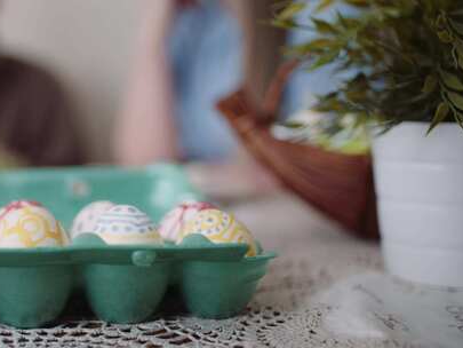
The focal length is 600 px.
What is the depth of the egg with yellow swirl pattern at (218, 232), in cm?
46.4
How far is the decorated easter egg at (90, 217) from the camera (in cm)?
51.2
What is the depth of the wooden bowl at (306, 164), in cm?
67.5
